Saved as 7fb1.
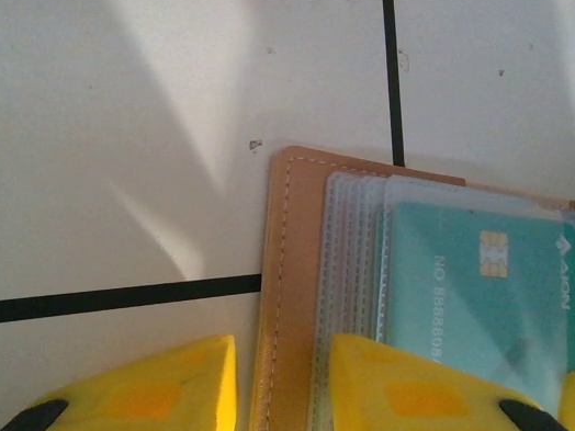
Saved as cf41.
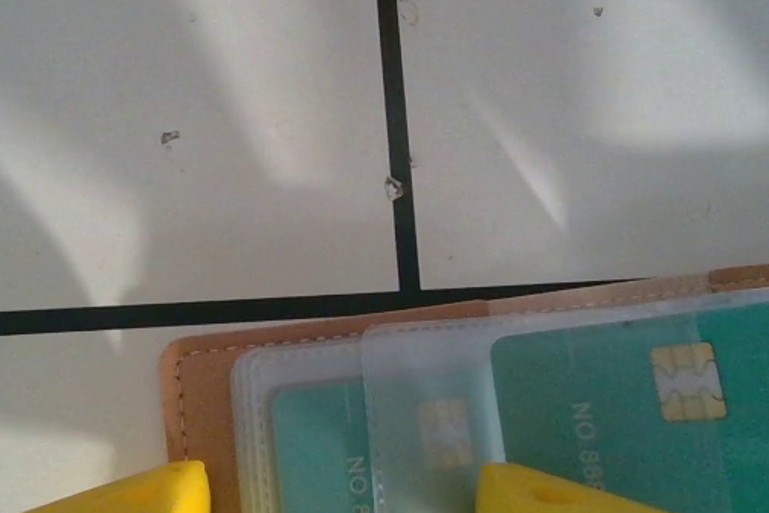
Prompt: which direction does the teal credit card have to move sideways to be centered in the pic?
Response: left

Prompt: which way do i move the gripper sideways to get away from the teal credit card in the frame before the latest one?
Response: left

